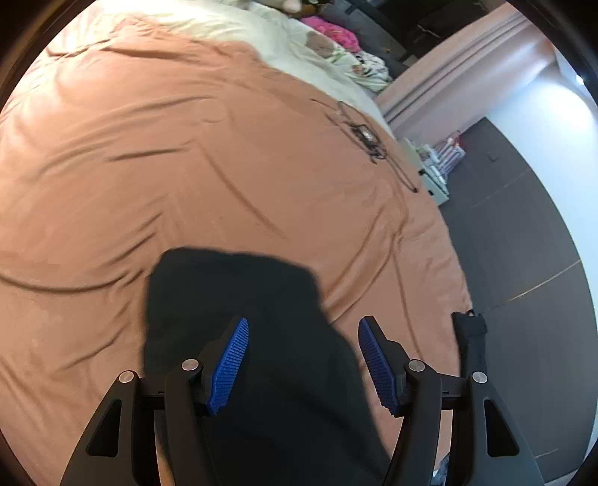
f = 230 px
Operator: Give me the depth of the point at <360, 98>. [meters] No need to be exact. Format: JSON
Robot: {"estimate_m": 0.86}
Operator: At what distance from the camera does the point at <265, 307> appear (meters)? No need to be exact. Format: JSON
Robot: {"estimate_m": 0.19}
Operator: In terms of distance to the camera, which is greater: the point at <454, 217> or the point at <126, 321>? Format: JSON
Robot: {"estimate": "point at <454, 217>"}
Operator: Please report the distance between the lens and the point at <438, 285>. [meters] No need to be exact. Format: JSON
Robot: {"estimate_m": 0.46}
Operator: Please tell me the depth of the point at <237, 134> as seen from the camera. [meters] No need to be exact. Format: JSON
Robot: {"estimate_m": 0.29}
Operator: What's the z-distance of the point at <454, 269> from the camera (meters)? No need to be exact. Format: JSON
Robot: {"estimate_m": 0.59}
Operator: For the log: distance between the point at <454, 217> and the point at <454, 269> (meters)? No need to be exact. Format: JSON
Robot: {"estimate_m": 1.03}
